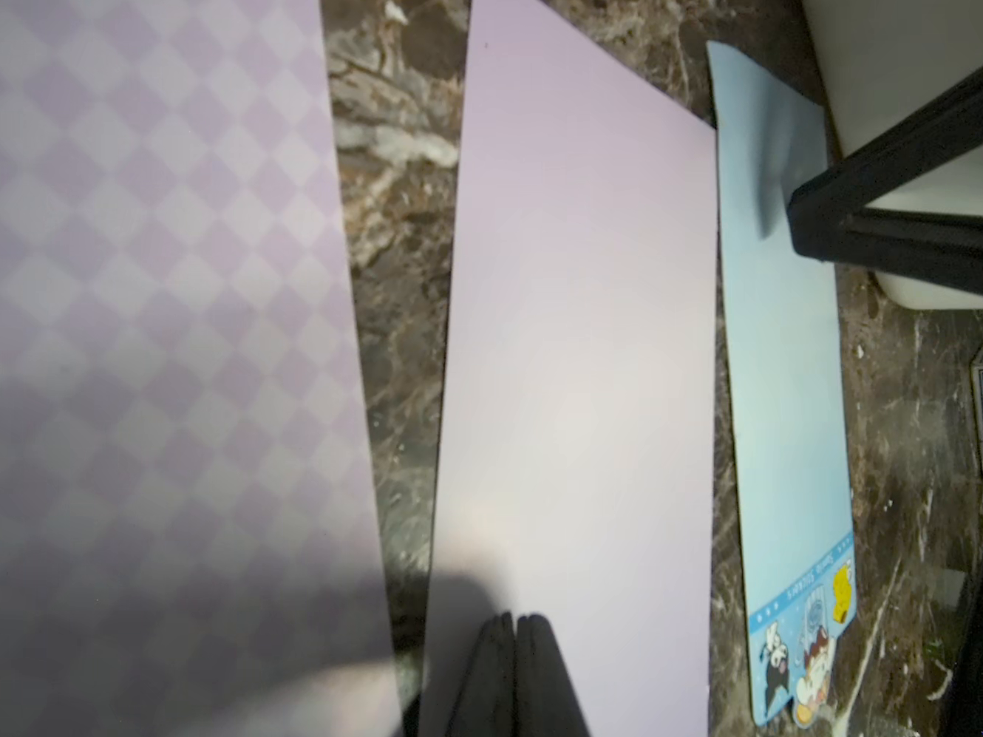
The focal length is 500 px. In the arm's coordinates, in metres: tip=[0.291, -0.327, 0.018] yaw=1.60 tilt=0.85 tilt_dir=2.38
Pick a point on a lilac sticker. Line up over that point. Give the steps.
Lilac sticker: at (578, 310)
Going straight down, the gripper lands at: (497, 630)
Error right in the picture ≈ 0.023 m
Error up in the picture ≈ 0.061 m
Picture right, in the arm's axes = (cos(yaw), sin(yaw)) = (cos(1.60), sin(1.60)) = (-0.029, 1.000)
Picture up, in the arm's axes = (-sin(yaw), cos(yaw)) = (-1.000, -0.029)
Move = error right × picture right + error up × picture up = 0.023 × (-0.029, 1.000) + 0.061 × (-1.000, -0.029) = (-0.062, 0.021) m
Target = tip + move = (0.291, -0.327) + (-0.062, 0.021) = (0.229, -0.306) m
Distance to move = √((-0.062)² + 0.021²) = 0.065 m
Lined up before moving (within 0.02 m)? 0.065 ≥ 0.02, so no
